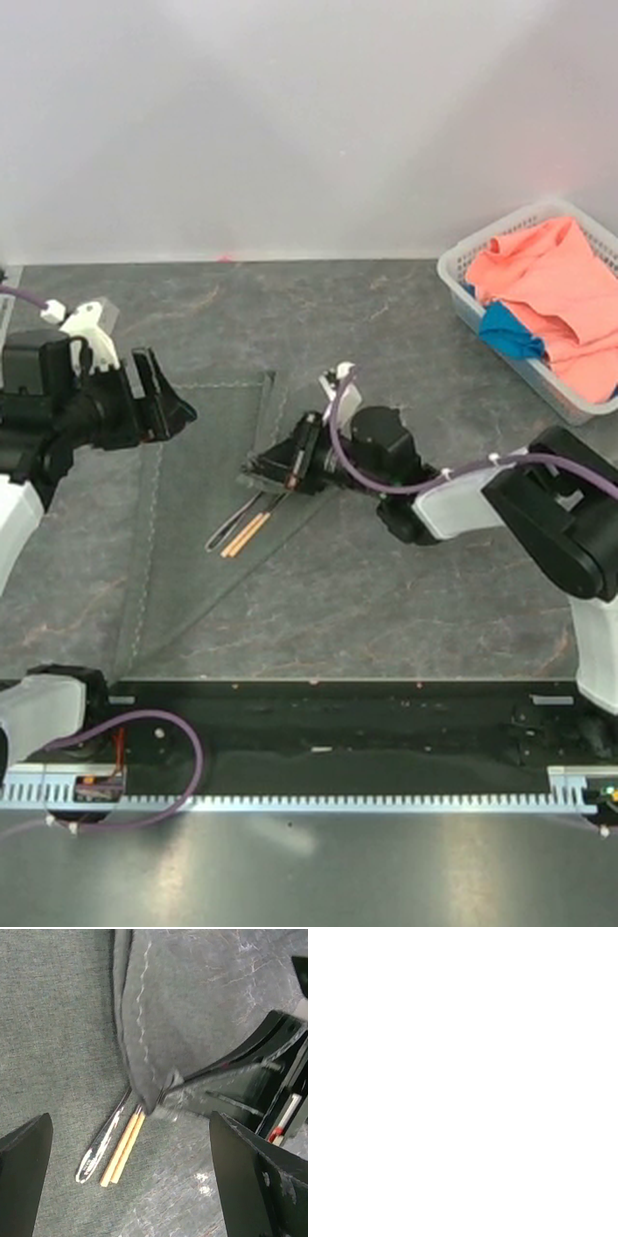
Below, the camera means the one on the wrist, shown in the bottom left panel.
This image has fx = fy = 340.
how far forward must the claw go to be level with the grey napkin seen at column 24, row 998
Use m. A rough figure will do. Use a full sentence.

In the gripper's forward direction, the gap from the tips to the grey napkin seen at column 24, row 998 measures 0.18 meters.

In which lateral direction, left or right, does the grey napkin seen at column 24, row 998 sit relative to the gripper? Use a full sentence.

Relative to my fingers, the grey napkin seen at column 24, row 998 is on my left.

